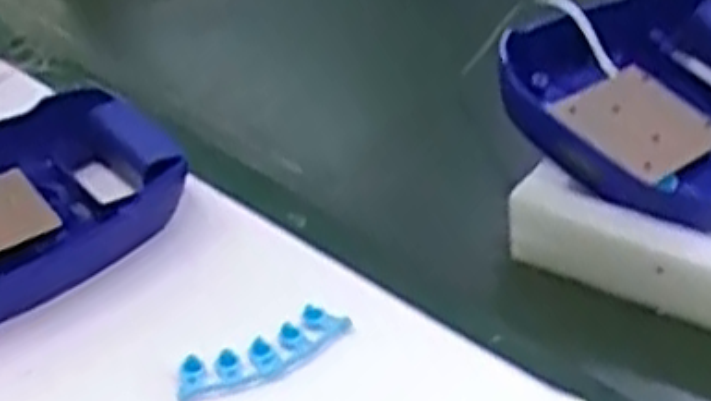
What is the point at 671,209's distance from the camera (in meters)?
0.62

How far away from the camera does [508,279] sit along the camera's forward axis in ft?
2.11

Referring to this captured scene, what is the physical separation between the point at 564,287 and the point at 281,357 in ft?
0.52

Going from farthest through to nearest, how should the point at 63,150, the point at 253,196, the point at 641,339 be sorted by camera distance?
the point at 63,150, the point at 253,196, the point at 641,339

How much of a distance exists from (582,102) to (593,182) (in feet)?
0.22

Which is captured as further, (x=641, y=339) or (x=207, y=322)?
(x=207, y=322)

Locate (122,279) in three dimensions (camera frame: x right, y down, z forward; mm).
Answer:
(-138, 47, 686)

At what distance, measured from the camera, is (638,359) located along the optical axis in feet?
2.00

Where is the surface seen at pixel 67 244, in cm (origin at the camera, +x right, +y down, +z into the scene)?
(-15.8, 2.4, 63.3)

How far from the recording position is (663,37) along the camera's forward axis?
28.31 inches

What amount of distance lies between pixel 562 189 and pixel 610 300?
6.5 centimetres

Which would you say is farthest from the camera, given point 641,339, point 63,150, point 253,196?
point 63,150

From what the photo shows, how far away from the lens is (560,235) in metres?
0.61

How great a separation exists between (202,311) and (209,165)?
8.8 cm

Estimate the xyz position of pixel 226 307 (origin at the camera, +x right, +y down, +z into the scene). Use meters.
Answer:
(-0.077, 0.064, 0.688)

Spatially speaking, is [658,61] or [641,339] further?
[658,61]

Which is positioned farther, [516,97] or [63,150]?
[63,150]

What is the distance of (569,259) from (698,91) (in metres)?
0.16

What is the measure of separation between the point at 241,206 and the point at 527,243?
0.17 metres

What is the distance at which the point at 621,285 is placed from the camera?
1.958 feet

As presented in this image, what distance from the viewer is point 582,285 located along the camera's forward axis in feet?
2.05

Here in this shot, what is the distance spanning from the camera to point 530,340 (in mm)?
630

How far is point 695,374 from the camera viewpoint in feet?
1.93
